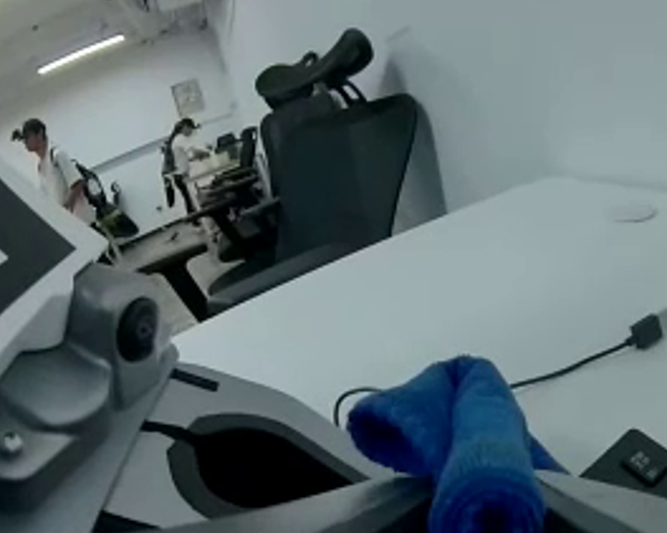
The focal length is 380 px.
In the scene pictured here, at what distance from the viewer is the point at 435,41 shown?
668 mm

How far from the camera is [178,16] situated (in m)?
4.401

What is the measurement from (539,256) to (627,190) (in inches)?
7.58

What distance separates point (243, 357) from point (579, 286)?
0.291m

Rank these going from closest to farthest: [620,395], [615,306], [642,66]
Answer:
[620,395]
[615,306]
[642,66]

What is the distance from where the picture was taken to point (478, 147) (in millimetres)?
665

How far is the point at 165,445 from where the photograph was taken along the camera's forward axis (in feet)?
0.358

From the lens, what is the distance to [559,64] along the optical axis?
41.5 centimetres

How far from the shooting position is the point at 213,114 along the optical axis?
4.808 m

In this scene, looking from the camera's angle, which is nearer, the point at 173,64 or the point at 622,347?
the point at 622,347

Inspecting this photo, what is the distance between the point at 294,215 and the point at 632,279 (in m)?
0.983

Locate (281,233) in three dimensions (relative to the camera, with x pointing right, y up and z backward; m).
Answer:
(-0.154, 0.096, -1.189)

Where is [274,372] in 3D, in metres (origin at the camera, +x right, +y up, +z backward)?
(-0.048, -0.082, -0.309)

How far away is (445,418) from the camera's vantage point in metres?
0.102

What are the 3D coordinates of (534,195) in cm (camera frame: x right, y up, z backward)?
(25.6, 9.7, -44.8)

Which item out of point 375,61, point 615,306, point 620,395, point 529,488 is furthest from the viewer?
point 375,61

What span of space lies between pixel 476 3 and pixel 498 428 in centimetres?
65.9

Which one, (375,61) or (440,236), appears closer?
(440,236)

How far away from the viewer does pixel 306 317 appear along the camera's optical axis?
37.1 centimetres

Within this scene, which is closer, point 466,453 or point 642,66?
point 466,453

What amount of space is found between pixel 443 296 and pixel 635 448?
0.214m

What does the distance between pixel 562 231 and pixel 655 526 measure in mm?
348

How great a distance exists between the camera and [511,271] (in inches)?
11.97
